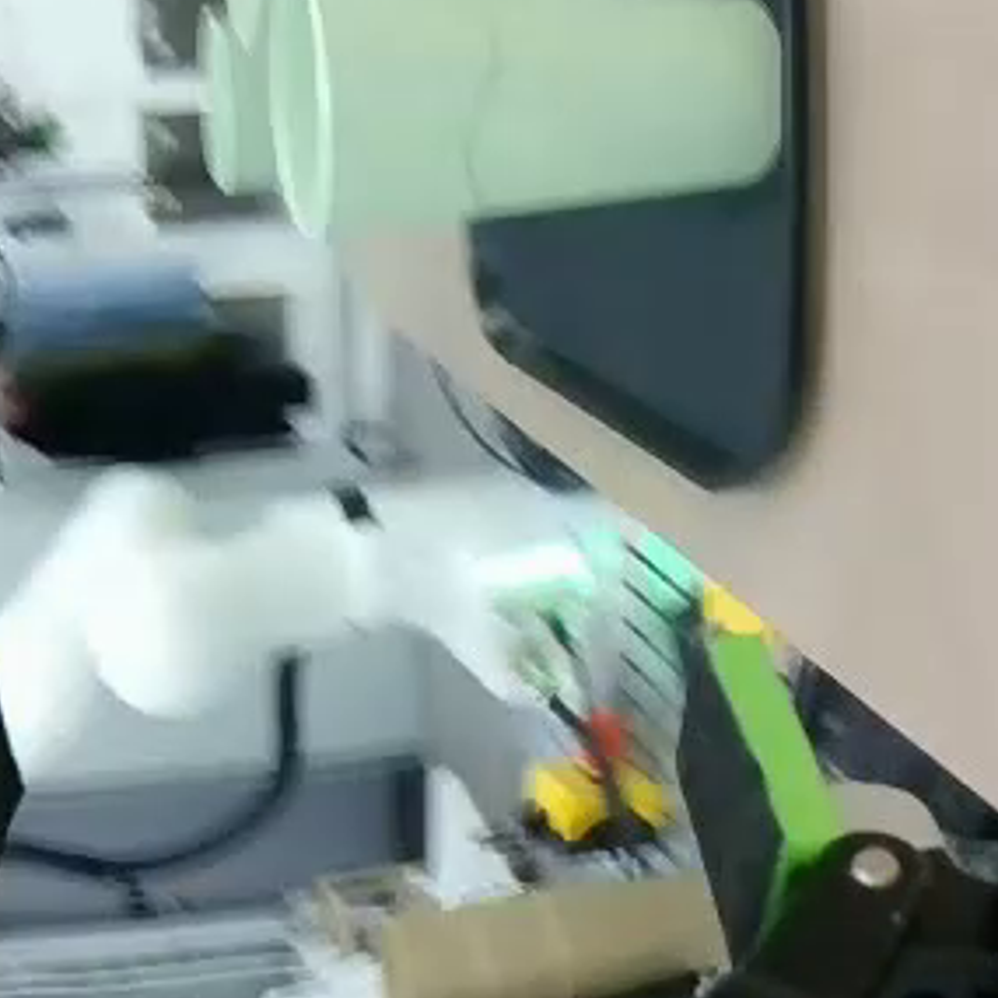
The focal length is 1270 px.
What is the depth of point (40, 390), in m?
4.116
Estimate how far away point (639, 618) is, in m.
0.910
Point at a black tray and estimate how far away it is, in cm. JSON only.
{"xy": [656, 313], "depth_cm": 50.8}
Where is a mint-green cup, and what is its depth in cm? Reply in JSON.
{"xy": [439, 96], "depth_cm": 36.6}
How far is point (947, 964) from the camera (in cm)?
8.5
